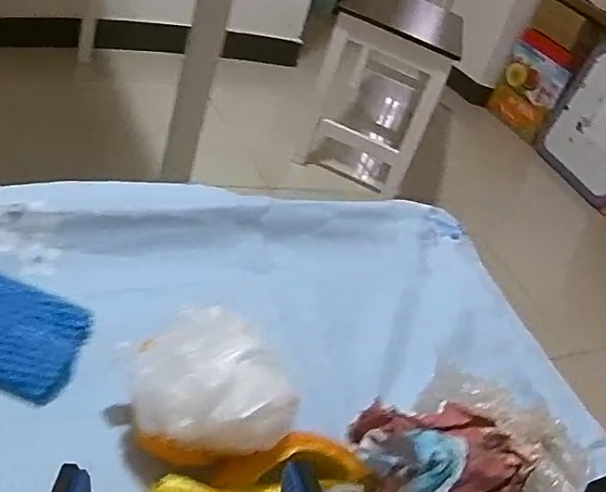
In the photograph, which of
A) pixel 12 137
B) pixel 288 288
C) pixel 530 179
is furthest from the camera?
pixel 530 179

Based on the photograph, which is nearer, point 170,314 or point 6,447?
point 6,447

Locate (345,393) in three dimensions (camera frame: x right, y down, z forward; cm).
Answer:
(2.2, 7.2, 27.8)

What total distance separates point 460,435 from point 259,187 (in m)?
1.17

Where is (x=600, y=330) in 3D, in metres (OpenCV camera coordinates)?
(0.891, 0.209, 1.513)

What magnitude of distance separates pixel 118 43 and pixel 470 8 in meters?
1.77

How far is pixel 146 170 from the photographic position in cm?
130.4

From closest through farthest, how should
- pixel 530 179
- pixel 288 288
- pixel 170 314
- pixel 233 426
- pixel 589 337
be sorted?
pixel 233 426 < pixel 170 314 < pixel 288 288 < pixel 589 337 < pixel 530 179

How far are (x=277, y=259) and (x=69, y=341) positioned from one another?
14.2cm

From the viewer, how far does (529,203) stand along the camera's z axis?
1976mm

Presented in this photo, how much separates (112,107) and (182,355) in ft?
4.71

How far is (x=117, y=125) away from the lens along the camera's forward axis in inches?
55.74

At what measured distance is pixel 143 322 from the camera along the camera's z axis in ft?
0.89

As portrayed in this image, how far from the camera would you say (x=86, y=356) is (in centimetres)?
24.3

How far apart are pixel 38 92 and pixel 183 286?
1.41 metres

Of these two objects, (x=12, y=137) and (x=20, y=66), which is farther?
(x=20, y=66)

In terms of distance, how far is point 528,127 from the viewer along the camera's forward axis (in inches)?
98.92

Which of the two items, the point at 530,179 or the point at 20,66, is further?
the point at 530,179

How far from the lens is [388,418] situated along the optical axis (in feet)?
0.74

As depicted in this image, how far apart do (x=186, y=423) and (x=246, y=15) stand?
2018mm

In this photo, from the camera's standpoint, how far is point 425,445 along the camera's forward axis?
0.674 feet

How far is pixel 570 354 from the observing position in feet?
4.45

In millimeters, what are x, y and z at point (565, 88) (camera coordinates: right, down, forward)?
(1221, -741, 2357)
